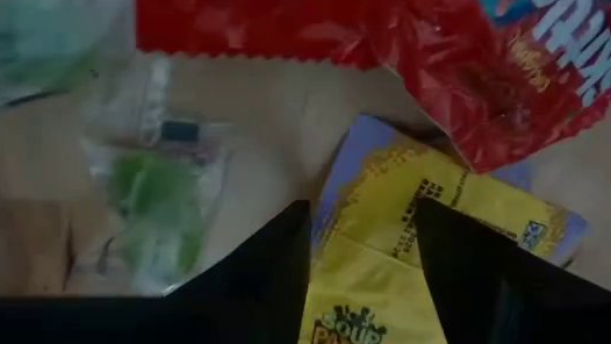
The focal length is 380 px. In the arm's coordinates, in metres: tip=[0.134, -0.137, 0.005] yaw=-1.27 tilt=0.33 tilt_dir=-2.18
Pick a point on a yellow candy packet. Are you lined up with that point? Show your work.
Yellow candy packet: at (369, 312)
Where the gripper would land: (359, 218)
Offset right in the picture: about 0.001 m
Offset up in the picture: about -0.028 m
Picture right, in the arm's axes = (cos(yaw), sin(yaw)) = (cos(-1.27), sin(-1.27)) = (0.296, -0.955)
Picture up, in the arm's axes = (-sin(yaw), cos(yaw)) = (0.955, 0.296)
Move = offset right * picture right + offset up * picture up = 0.001 * (0.296, -0.955) + (-0.028) * (0.955, 0.296) = (-0.026, -0.009) m
New position = tip + move = (0.134, -0.137) + (-0.026, -0.009) = (0.108, -0.146) m
Length of the move = sqrt((-0.026)^2 + (-0.009)^2) = 0.028 m
Lined up (within 0.02 m)? 0.028 >= 0.02, so no
